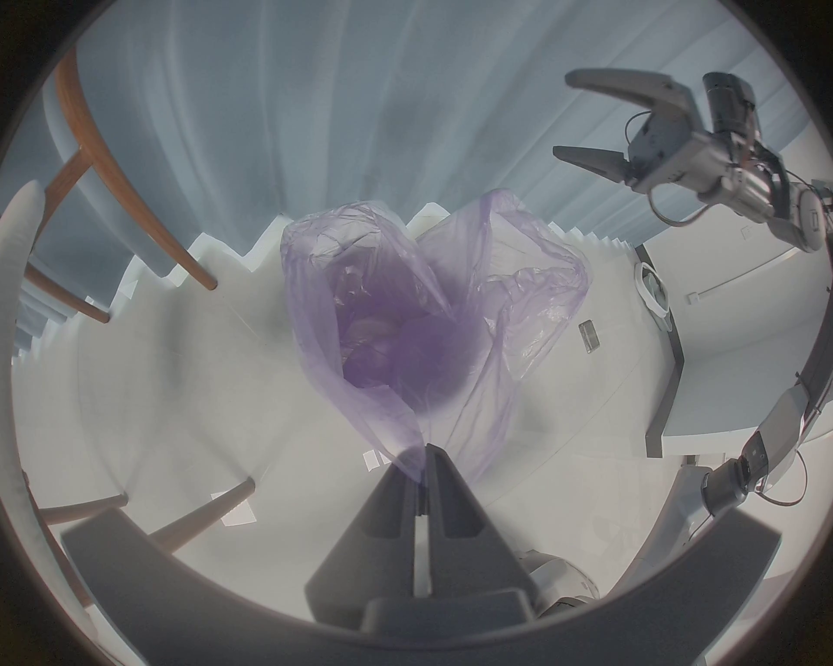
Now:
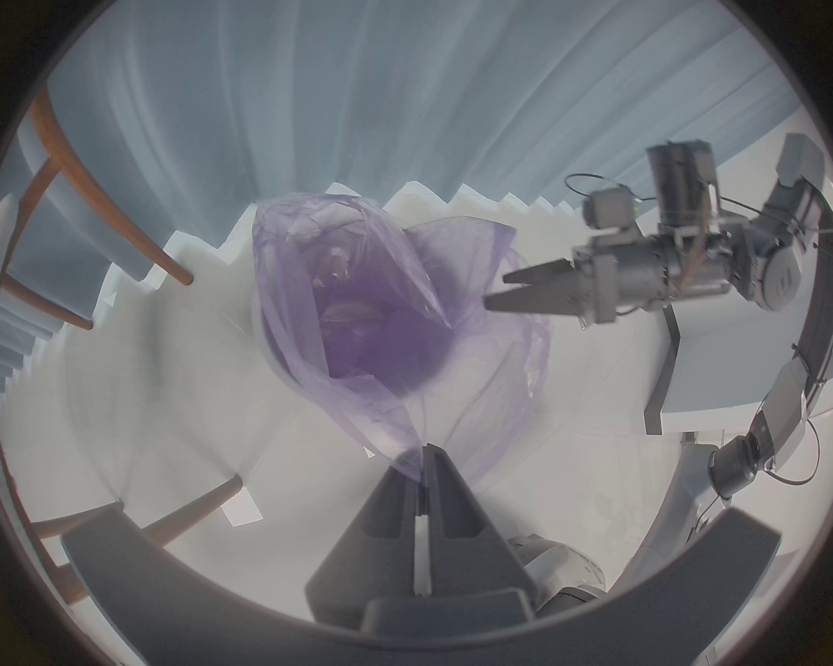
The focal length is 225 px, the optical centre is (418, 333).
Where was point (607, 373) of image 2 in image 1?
[610, 395]
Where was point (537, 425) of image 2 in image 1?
[540, 443]
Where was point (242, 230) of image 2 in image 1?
[268, 240]
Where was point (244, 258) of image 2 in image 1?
[267, 267]
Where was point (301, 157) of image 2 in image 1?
[331, 177]
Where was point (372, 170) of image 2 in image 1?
[396, 192]
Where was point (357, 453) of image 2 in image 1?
[368, 463]
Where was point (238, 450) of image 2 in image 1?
[252, 453]
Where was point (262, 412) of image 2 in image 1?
[279, 418]
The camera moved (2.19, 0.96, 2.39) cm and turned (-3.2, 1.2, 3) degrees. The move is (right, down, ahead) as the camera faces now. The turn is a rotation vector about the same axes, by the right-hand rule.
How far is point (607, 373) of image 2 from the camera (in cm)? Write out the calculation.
Match in image 1: (610, 395)
Lens distortion: too large to triangulate
Estimated depth ~ 70.7 cm
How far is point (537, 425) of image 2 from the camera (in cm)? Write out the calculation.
Match in image 1: (540, 443)
Lens distortion: too large to triangulate
Estimated depth ~ 53.8 cm
